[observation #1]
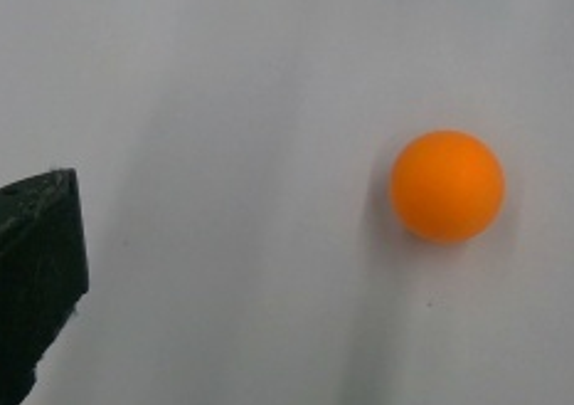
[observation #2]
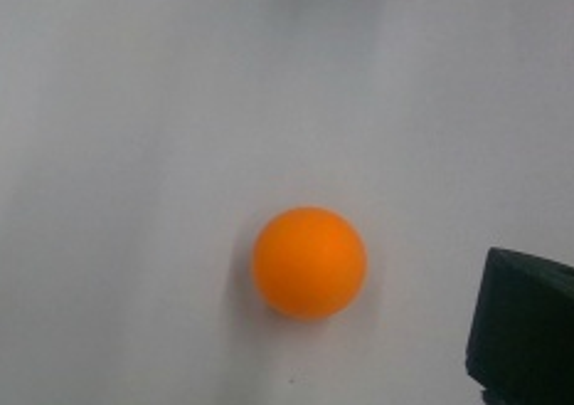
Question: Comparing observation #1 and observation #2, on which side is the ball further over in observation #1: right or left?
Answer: right

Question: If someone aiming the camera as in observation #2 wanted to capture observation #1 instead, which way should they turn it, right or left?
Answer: left

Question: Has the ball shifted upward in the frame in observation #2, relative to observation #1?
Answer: no

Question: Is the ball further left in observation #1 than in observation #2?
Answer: no

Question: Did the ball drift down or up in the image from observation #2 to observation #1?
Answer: up

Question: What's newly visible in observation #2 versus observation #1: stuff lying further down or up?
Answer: up

